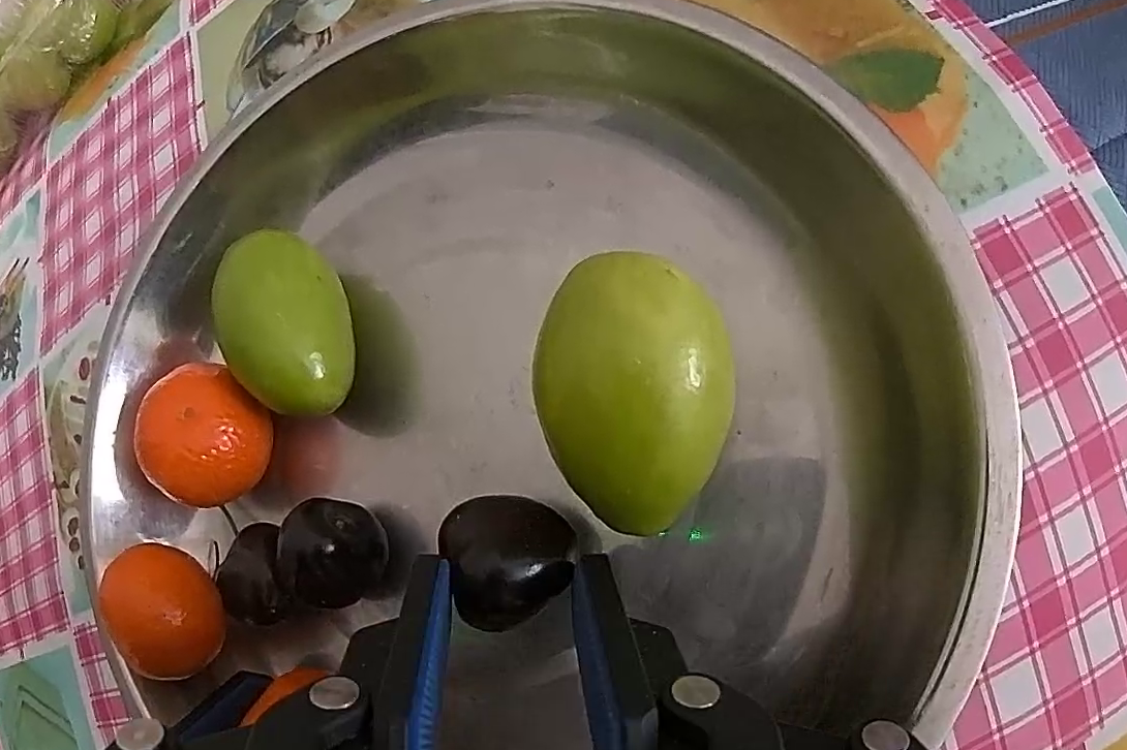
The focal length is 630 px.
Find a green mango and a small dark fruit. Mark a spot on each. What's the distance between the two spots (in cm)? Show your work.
Green mango: pixel (636, 379), depth ≈ 10.9 cm
Small dark fruit: pixel (509, 548), depth ≈ 12.1 cm
Difference in the image plane ≈ 3.9 cm
Depth difference = 12.1 − 10.9 = 1.2 cm
Straight-line distance = √(difference in the image plane² + depth difference²) = √(3.9² + 1.2²) = 4.1 cm
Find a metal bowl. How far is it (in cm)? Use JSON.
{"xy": [497, 137], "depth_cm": 16.5}
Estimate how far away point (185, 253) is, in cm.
17.5
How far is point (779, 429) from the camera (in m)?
0.129
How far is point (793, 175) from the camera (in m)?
0.120
